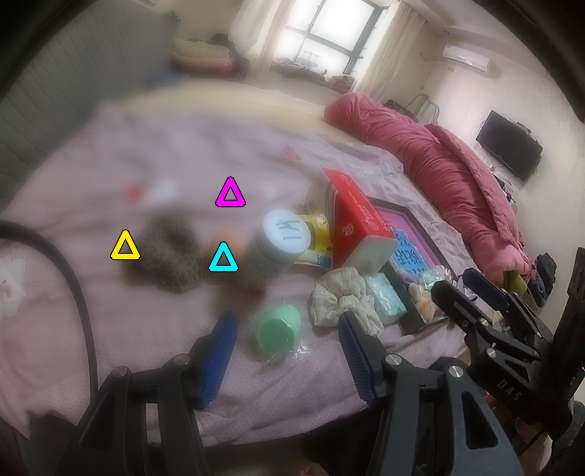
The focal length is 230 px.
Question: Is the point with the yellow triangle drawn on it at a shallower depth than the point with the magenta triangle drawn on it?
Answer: Yes

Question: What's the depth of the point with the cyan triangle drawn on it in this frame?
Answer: 24.2 centimeters

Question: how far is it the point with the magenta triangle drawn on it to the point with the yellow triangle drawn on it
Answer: 19.1 centimeters

